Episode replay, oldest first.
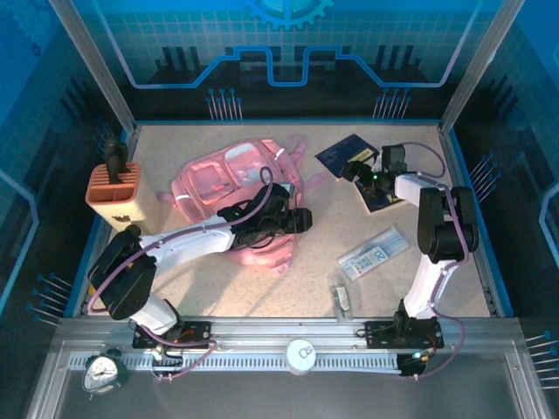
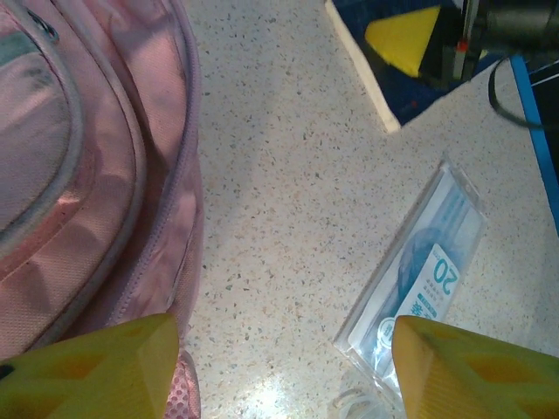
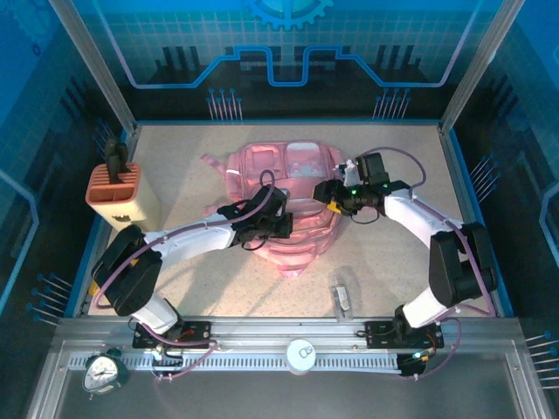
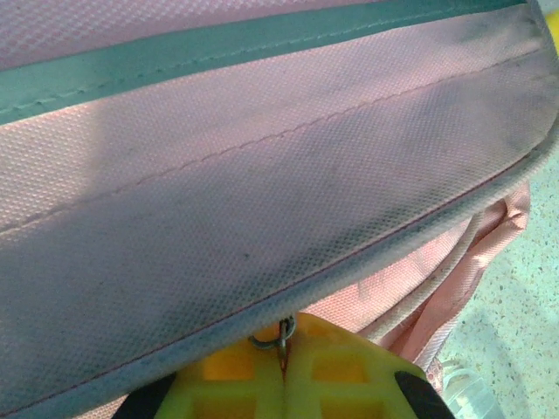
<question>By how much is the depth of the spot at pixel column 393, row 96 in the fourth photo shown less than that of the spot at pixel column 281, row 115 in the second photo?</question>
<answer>0.159 m.</answer>
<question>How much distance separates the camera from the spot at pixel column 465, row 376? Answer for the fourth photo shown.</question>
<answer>0.234 m.</answer>
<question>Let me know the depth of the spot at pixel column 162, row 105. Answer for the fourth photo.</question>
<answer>0.083 m.</answer>
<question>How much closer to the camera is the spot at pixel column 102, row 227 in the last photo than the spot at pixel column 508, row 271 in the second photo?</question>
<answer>0.315 m.</answer>
